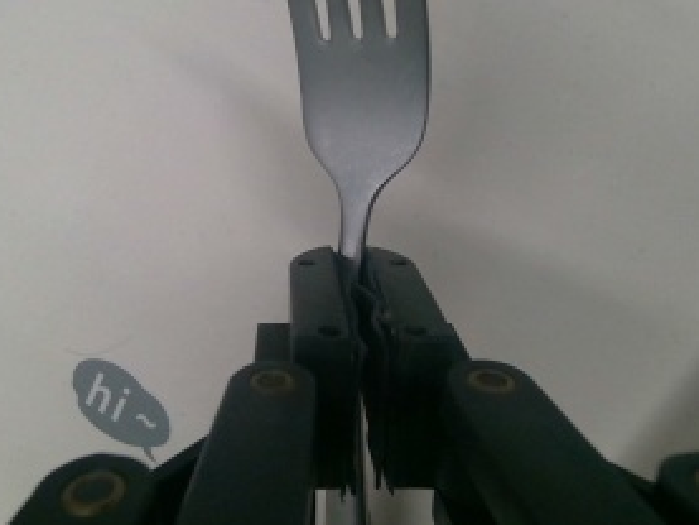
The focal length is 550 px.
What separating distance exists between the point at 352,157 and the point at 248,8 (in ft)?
0.234

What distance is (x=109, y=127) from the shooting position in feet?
0.480

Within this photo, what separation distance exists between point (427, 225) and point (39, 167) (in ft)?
0.360

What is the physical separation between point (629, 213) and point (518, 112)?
0.034 metres

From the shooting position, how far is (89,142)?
14.7cm

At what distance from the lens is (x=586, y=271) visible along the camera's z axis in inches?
5.24

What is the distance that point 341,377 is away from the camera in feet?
0.251

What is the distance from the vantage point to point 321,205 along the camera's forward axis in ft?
0.459

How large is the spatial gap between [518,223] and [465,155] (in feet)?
0.068

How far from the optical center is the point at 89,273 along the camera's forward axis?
148 millimetres

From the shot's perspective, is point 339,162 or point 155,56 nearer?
point 339,162

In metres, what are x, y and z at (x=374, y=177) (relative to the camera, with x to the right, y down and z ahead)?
(0.004, -0.015, 0.096)

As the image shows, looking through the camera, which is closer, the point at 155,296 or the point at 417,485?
the point at 417,485

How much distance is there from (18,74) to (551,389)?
0.546 ft

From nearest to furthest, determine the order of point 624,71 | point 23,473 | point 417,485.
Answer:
1. point 417,485
2. point 624,71
3. point 23,473

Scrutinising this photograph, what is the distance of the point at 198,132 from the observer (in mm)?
143

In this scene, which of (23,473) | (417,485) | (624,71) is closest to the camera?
(417,485)

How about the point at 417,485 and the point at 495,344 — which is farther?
the point at 495,344

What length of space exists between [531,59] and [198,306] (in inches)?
4.06

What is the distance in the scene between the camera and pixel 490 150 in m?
0.135

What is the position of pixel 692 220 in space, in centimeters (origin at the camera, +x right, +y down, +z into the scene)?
(7.7, -0.9, 13.0)

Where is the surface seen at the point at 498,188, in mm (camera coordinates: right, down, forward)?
(35, -18, 135)

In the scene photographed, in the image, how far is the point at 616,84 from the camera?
0.430ft
